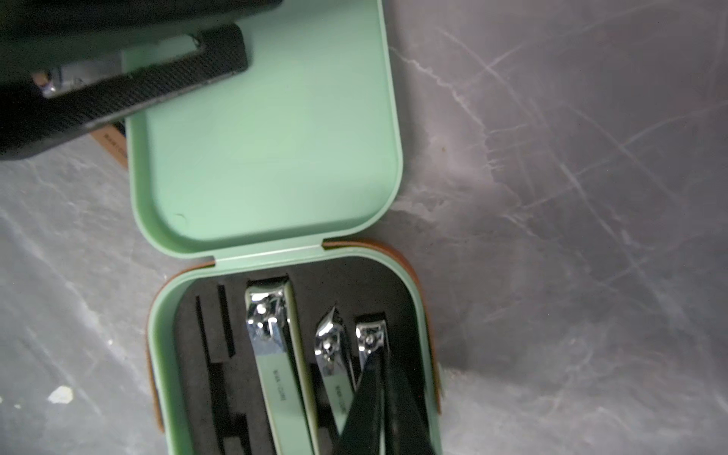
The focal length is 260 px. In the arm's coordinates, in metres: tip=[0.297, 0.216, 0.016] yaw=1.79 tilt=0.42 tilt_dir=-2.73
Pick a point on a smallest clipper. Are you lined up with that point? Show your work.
Smallest clipper: at (369, 335)
Where the gripper would land: (372, 356)
Error right in the picture ≈ 0.000 m
Error up in the picture ≈ 0.012 m
Picture right, in the arm's axes = (cos(yaw), sin(yaw)) = (cos(1.79), sin(1.79)) = (-0.217, 0.976)
Picture up, in the arm's axes = (-sin(yaw), cos(yaw)) = (-0.976, -0.217)
Move = error right × picture right + error up × picture up = 0.000 × (-0.217, 0.976) + 0.012 × (-0.976, -0.217) = (-0.012, -0.003) m
Goal = tip + move = (0.297, 0.216) + (-0.012, -0.003) = (0.285, 0.213) m
Distance to move = √((-0.012)² + (-0.003)²) = 0.012 m
Lined up (within 0.02 m)? 0.012 < 0.02, so yes
